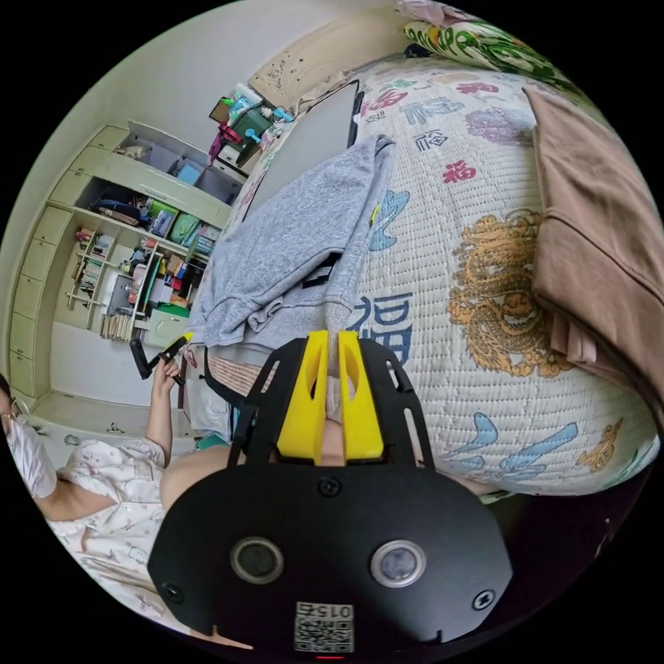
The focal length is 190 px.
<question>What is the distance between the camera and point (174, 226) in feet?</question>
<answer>Approximately 7.9 feet.</answer>
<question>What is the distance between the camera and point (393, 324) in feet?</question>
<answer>Approximately 0.9 feet.</answer>
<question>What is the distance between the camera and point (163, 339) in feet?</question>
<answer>Approximately 8.2 feet.</answer>
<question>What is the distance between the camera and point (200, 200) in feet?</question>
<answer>Approximately 8.4 feet.</answer>
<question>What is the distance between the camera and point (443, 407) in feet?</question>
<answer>Approximately 0.7 feet.</answer>
